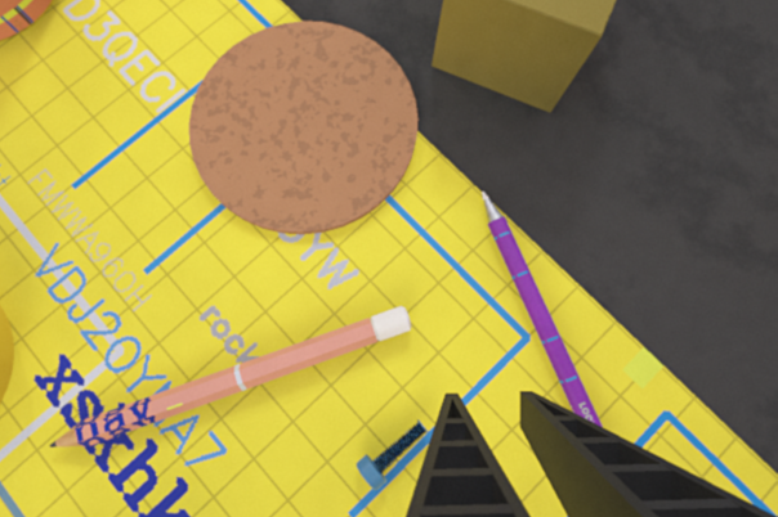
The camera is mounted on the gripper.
- Tool tip moves 77 mm along its heading. Still short of the pen at (540, 314) afterwards?
A. Yes
B. No
- B. No
- Lateral offset, tool tip to the pen at (540, 314)?
A. left by 28 mm
B. right by 28 mm
- B. right by 28 mm
- Is the cube sitting left or right of the fingertips?
A. left
B. right
- B. right
- Q: lateral offset of the pencil at (235, 378) from the end effector's fingertips.
A. right by 84 mm
B. left by 84 mm
- B. left by 84 mm
